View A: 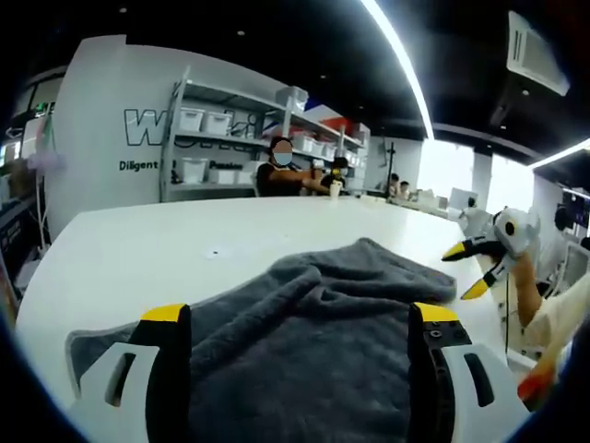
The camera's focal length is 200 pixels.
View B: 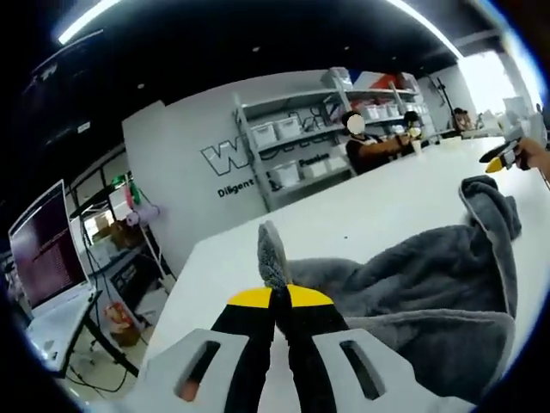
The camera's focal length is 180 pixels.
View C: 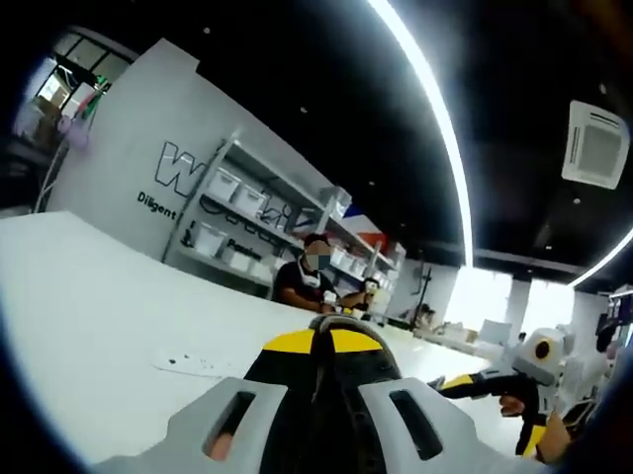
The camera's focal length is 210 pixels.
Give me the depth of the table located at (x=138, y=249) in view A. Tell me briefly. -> 33cm or so.
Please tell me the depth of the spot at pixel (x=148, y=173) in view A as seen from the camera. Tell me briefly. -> Roughly 184cm.
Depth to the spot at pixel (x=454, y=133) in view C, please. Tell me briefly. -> 152cm or so.
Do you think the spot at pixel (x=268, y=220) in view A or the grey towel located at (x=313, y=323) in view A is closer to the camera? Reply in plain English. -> Going with the grey towel located at (x=313, y=323) in view A.
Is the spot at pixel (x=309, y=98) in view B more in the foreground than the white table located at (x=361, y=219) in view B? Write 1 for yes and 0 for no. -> 0
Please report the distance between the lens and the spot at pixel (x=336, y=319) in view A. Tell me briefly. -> Approximately 23cm.
